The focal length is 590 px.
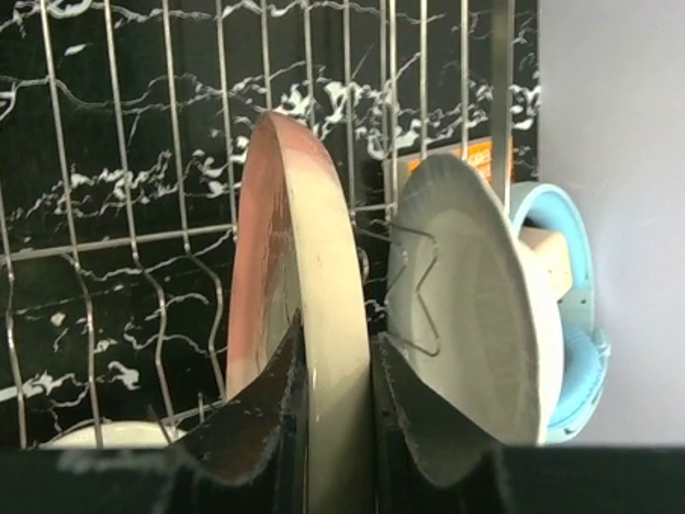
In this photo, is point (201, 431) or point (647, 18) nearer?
point (201, 431)

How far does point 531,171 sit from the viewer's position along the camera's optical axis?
569 millimetres

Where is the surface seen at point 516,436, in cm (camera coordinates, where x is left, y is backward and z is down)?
(-8.3, -28.2, 8.6)

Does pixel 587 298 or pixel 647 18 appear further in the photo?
pixel 587 298

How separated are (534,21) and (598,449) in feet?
1.886

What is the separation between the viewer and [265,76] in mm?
377

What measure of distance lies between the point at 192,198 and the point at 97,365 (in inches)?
4.38

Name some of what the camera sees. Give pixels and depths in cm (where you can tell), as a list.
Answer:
- pale greenish dish (472,316): 35.0 cm
- pink-and-cream plate (286,209)

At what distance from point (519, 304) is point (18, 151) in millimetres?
259

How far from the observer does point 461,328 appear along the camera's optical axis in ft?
1.196

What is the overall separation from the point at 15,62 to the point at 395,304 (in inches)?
10.98

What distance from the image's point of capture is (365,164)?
43.8 cm

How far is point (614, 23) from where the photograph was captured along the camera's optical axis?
0.489 m

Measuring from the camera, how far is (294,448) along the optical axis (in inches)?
3.09

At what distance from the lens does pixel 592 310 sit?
538 mm

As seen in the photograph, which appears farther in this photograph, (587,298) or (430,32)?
(587,298)

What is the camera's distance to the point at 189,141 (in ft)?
1.159

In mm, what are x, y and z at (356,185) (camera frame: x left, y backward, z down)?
(-10, -436, -53)
